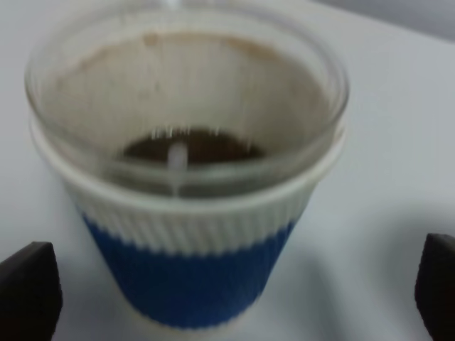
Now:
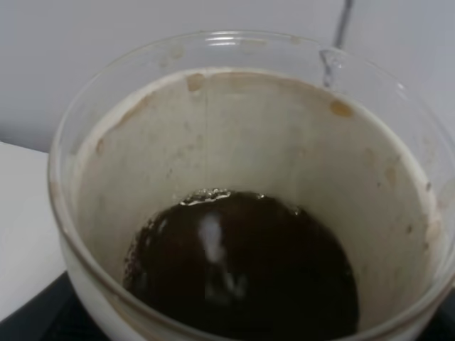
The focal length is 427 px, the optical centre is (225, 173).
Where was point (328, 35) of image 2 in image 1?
out of view
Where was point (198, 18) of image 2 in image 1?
out of view
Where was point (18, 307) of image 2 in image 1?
on the gripper
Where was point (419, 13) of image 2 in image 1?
out of view
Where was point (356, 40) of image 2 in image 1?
out of view
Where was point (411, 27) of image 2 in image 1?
out of view
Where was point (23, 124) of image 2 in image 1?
out of view
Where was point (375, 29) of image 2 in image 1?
out of view
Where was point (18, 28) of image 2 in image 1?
out of view
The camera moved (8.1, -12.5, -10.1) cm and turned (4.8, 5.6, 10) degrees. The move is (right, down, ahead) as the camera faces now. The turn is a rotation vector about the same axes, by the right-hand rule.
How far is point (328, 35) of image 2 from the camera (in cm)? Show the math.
In image 1: out of view, so can't triangulate
Estimated depth ≈ 35.7 cm
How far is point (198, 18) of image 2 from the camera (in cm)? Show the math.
In image 1: out of view, so can't triangulate
Estimated depth ≈ 37.7 cm
